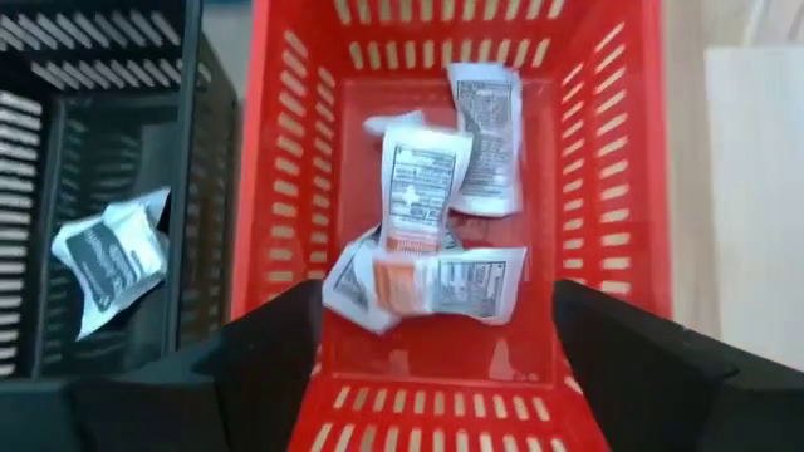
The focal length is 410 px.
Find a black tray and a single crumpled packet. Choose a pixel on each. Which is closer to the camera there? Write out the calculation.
Black tray: pixel (189, 188), depth ≈ 12.0 cm
Single crumpled packet: pixel (109, 256), depth ≈ 16.9 cm
Depths: 12.0 < 16.9
Closer: black tray
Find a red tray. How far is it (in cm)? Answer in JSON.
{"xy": [614, 188], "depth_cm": 12.0}
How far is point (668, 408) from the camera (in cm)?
6.9
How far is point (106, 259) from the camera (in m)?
0.170
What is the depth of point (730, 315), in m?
0.156
